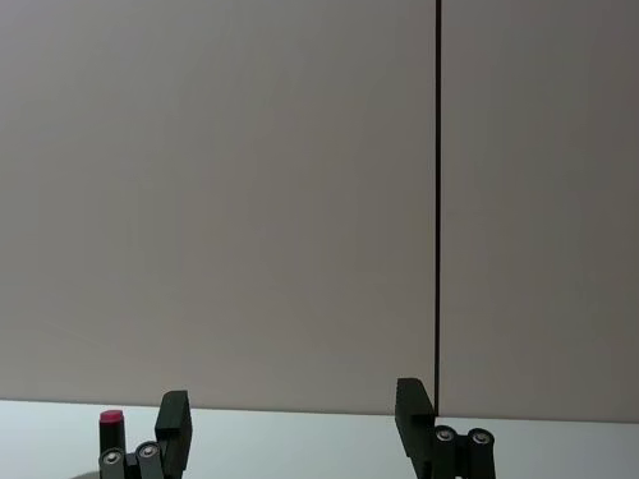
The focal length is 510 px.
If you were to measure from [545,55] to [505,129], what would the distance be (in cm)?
5.8

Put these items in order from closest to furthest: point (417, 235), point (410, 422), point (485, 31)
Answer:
point (410, 422) < point (485, 31) < point (417, 235)

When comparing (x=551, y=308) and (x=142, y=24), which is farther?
(x=551, y=308)

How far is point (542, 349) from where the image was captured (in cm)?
47.8

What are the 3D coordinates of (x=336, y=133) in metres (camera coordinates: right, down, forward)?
(0.013, -0.088, 0.425)

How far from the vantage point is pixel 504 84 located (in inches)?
15.70

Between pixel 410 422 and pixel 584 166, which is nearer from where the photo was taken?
pixel 410 422

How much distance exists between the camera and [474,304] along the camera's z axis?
1.537 ft

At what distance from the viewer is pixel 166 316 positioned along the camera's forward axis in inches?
19.97

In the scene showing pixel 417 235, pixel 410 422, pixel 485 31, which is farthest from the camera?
pixel 417 235

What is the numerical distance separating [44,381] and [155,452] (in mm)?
509

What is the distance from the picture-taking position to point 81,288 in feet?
1.66

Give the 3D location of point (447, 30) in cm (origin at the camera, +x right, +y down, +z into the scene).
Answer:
(9.6, -15.7, 38.9)

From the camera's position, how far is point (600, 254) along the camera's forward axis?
43.8 centimetres

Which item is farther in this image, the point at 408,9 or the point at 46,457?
the point at 46,457

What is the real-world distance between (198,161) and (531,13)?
28.5cm

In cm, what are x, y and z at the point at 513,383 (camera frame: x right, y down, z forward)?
(18.5, 13.9, 49.4)

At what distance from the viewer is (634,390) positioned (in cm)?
48.2

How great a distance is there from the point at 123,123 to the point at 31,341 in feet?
0.93

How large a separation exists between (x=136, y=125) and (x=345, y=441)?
347mm

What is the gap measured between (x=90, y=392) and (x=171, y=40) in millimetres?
394

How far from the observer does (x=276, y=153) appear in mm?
436

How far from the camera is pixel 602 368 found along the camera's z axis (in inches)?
18.80
